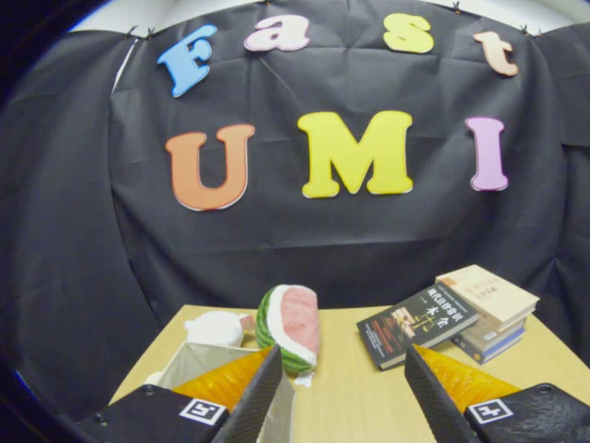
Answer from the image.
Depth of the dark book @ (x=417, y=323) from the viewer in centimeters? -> About 50.0 centimeters from the camera.
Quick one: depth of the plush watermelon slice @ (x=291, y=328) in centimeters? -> The plush watermelon slice @ (x=291, y=328) sits about 51.5 centimeters away.
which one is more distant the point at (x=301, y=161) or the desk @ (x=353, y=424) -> The more distant is the point at (x=301, y=161).
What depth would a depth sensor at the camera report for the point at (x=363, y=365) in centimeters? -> About 49.2 centimeters from the camera.
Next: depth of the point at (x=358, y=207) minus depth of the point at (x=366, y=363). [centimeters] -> Looks like 29.6 centimeters.
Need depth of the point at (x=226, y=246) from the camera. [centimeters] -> 87.3 centimeters or so.
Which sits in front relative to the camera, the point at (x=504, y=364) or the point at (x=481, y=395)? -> The point at (x=481, y=395) is closer to the camera.
